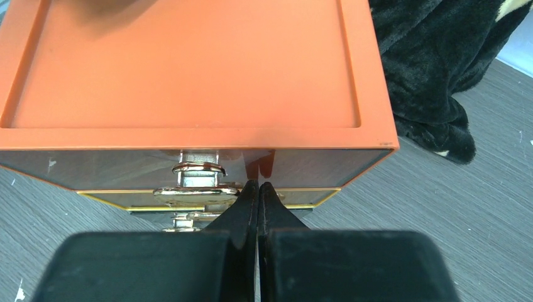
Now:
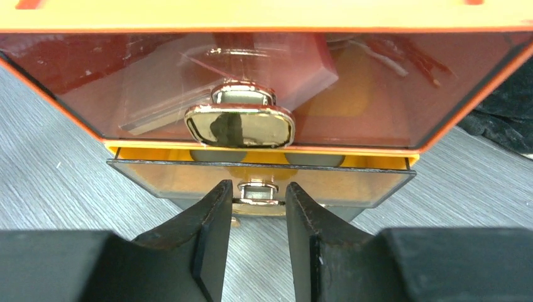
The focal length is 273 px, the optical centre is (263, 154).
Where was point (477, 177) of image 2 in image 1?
[401, 173]
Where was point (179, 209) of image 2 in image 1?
[146, 218]
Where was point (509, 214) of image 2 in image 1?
[422, 202]
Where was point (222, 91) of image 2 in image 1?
[182, 170]
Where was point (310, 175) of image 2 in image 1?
hidden
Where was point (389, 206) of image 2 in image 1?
[332, 202]
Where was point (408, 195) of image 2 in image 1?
[347, 192]
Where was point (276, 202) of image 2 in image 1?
hidden
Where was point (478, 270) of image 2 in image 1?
on the gripper
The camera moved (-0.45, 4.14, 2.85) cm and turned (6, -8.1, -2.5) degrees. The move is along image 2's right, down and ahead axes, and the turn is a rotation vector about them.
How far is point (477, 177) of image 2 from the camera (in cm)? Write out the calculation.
Match in image 1: (401, 173)
Lens distortion: small
Corrected for the turn = (401, 173) rotated by (-6, 8.1, 2.5) degrees = (454, 213)
Disparity in y = 213 − 177 = 36 px
Pixels from centre = 213 − 154 = 59 px
Depth = (focal length × move down − pixels from centre × move ahead) ÷ disparity = (273 × 4.14 − 59 × 2.85) ÷ 36 = (1130.22 − 168.15) ÷ 36 = 962.07 ÷ 36 = 26.7 cm
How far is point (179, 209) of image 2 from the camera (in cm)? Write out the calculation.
Match in image 1: (146, 218)
Lens distortion: small
Corrected for the turn = (146, 218) rotated by (-6, 8.1, 2.5) degrees = (184, 241)
Disparity in y = 241 − 209 = 32 px
Pixels from centre = 241 − 154 = 87 px
Depth = (focal length × move down − pixels from centre × move ahead) ÷ disparity = (273 × 4.14 − 87 × 2.85) ÷ 32 = (1130.22 − 247.95) ÷ 32 = 882.27 ÷ 32 = 27.6 cm
